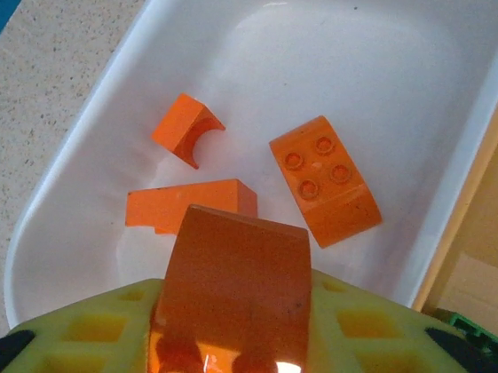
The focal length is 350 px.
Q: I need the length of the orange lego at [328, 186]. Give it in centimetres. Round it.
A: 6
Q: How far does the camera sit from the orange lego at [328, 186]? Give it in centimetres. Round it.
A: 16
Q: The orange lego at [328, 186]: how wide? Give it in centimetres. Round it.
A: 3
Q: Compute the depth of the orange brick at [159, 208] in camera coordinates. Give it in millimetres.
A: 179
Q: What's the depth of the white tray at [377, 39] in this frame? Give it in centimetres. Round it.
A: 19
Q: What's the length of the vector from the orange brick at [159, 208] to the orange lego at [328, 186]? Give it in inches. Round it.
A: 3
